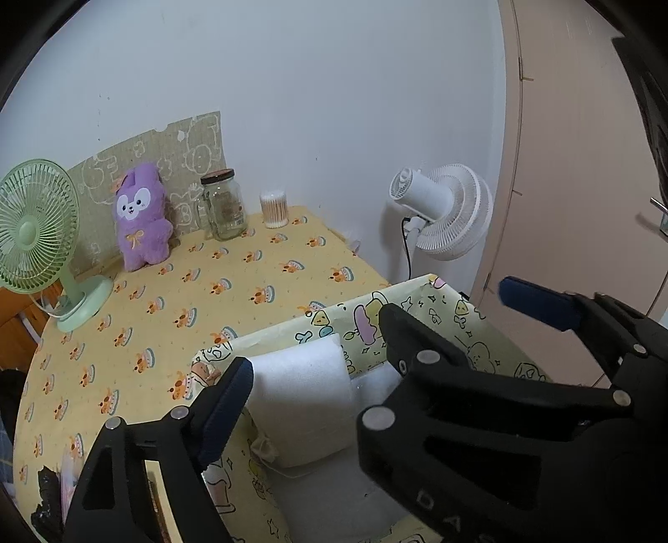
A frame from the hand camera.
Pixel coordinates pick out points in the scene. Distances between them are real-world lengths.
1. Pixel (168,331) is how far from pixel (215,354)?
8.4 inches.
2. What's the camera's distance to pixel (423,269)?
40.3 inches.
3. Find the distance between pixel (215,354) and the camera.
5.6 inches.
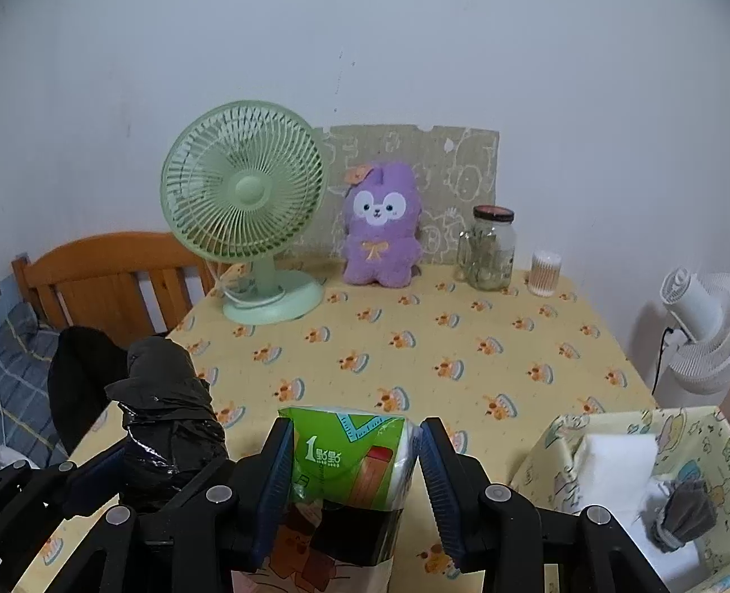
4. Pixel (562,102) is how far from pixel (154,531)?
29.8 inches.
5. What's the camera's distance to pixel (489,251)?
21.6 inches.
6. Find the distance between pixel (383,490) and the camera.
3.4 inches.
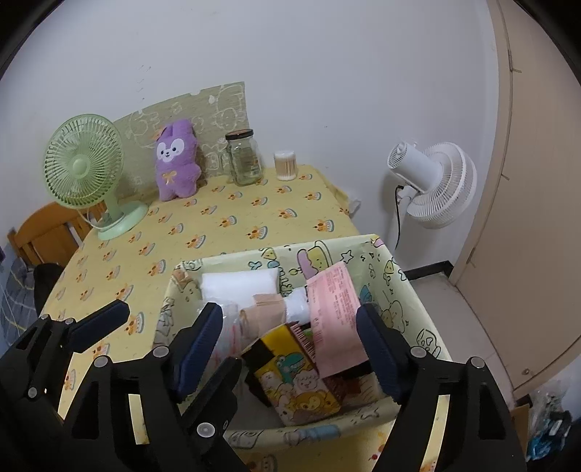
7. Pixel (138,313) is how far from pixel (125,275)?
4.4 inches.
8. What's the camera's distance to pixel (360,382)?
5.3 inches.
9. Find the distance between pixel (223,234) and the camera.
15.5 inches.
